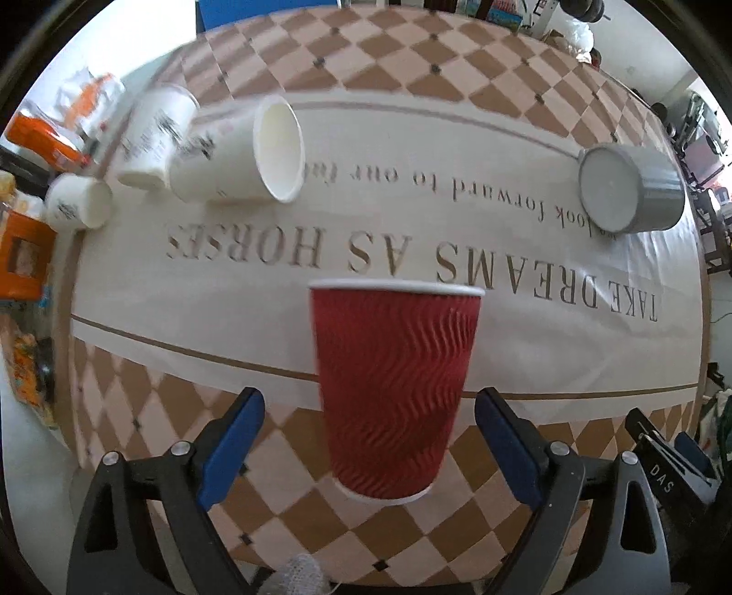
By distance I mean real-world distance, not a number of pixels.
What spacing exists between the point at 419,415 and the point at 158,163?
273 millimetres

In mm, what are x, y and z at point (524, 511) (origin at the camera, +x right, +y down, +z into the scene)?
(136, 174, 169)

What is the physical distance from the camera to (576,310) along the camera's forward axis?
183 mm

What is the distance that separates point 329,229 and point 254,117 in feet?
0.310

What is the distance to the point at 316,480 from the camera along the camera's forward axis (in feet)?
0.582

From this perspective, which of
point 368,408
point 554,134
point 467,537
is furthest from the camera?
point 554,134

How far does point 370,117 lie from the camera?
0.655ft

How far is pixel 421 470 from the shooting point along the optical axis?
0.119 meters

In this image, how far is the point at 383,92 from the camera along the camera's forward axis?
0.202m

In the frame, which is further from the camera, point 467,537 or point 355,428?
point 467,537

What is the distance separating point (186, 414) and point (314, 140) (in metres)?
0.248

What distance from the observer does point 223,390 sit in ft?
0.605

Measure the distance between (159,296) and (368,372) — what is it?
199 millimetres

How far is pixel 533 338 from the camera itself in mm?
182

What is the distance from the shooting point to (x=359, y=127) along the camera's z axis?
0.199 m

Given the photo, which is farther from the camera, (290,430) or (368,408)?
(290,430)

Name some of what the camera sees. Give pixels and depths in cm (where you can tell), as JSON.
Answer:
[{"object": "red ribbed paper cup", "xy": [394, 389], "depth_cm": 10.7}, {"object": "grey cup", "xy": [632, 188]}]

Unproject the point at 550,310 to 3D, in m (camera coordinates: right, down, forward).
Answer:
(0.141, 0.000, 0.184)
